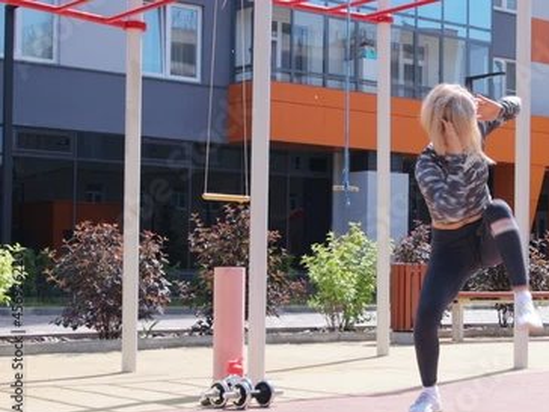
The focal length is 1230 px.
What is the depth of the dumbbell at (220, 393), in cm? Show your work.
Endpoints: (200, 396), (239, 396)
Physical span ≈ 25.4 cm
Apparent span = 239 - 200 = 39 px
Depth = focal length · physical span / apparent span = 1230 · 25.4 / 39 = 801.1 cm
